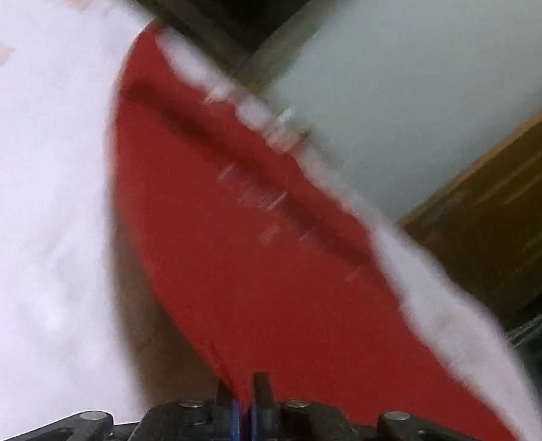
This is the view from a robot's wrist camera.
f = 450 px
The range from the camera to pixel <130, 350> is 15.5 cm.
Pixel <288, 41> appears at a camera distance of 120.5 cm.
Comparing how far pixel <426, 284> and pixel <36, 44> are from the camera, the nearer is pixel <36, 44>.
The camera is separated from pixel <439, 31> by 136.4 cm.
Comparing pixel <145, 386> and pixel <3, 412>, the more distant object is pixel <145, 386>.
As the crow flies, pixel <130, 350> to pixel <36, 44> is 21.3 cm.
